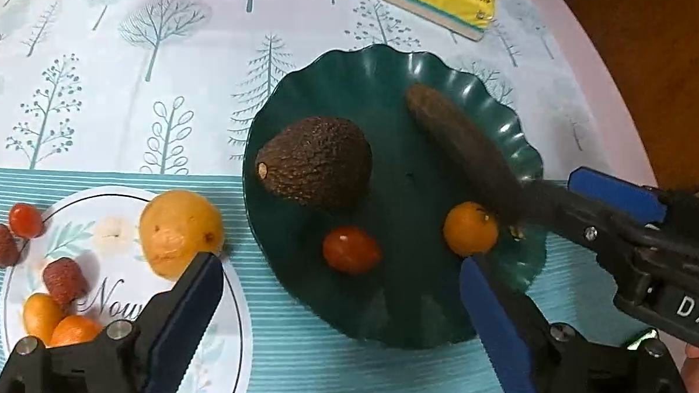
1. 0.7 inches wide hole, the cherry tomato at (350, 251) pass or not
no
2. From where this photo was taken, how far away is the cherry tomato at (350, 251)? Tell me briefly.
Close to 8.2 inches.
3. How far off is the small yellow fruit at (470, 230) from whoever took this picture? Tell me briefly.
Roughly 8.8 inches.
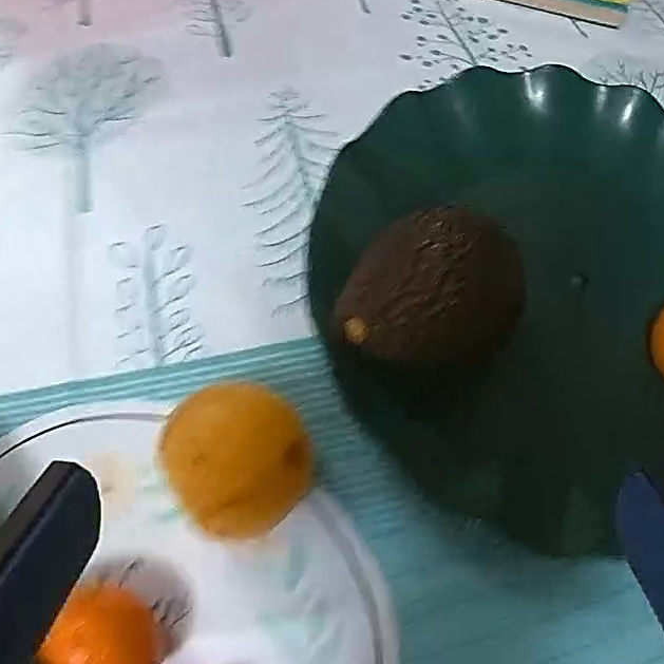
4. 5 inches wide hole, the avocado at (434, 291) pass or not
yes
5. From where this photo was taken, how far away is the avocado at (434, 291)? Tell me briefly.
Close to 8.6 inches.
